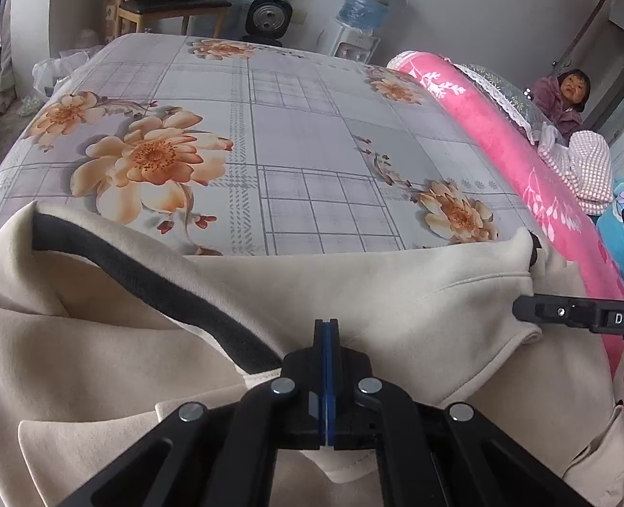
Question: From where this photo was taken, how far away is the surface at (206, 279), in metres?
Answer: That's 0.105 metres.

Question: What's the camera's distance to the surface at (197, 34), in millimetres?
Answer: Maybe 1140 millimetres.

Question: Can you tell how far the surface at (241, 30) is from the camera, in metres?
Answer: It's about 1.246 metres away.

